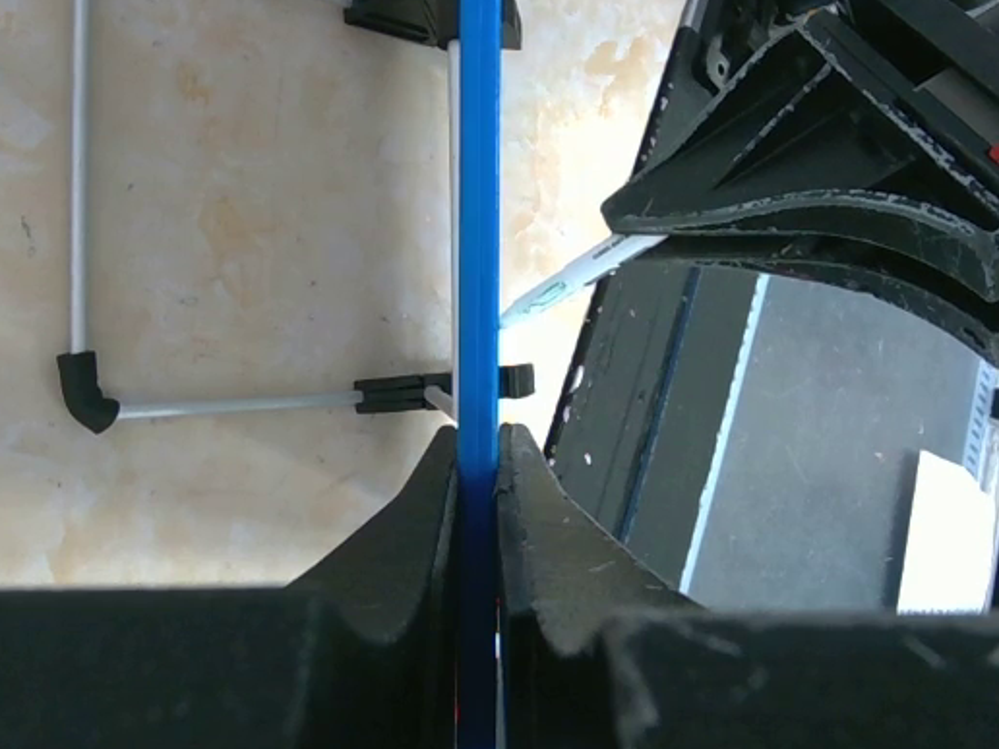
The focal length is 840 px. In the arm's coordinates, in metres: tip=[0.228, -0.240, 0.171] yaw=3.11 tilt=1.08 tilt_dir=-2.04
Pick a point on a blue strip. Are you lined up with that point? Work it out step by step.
Blue strip: at (483, 453)
Where the gripper would land if it went straight down: (177, 414)
Error right in the picture ≈ -0.020 m (as if seen from straight overhead; perspective puts the point's pixel right of the landing spot)
Error up in the picture ≈ 0.001 m
Picture right, in the arm's axes = (cos(yaw), sin(yaw)) = (cos(3.11), sin(3.11)) = (-1.000, 0.032)
Picture up, in the arm's axes = (-sin(yaw), cos(yaw)) = (-0.032, -1.000)
Move = error right × picture right + error up × picture up = -0.020 × (-1.000, 0.032) + 0.001 × (-0.032, -1.000) = (0.020, -0.002) m
New position = tip + move = (0.228, -0.240) + (0.020, -0.002) = (0.248, -0.242) m
Distance to move = √(0.020² + (-0.002)²) = 0.02010 m
Lined up (within 0.02 m)? 0.02010 ≥ 0.02, so no
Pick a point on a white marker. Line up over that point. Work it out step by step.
White marker: at (620, 248)
Where the gripper would land if it went straight down: (177, 414)
Error right in the picture ≈ 0.108 m
Error up in the picture ≈ 0.055 m
Picture right, in the arm's axes = (cos(yaw), sin(yaw)) = (cos(3.11), sin(3.11)) = (-1.000, 0.032)
Picture up, in the arm's axes = (-sin(yaw), cos(yaw)) = (-0.032, -1.000)
Move = error right × picture right + error up × picture up = 0.108 × (-1.000, 0.032) + 0.055 × (-0.032, -1.000) = (-0.110, -0.052) m
New position = tip + move = (0.228, -0.240) + (-0.110, -0.052) = (0.118, -0.292) m
Distance to move = √((-0.110)² + (-0.052)²) = 0.122 m
Lined up before the move (within 0.02 m)? 0.122 ≥ 0.02, so no
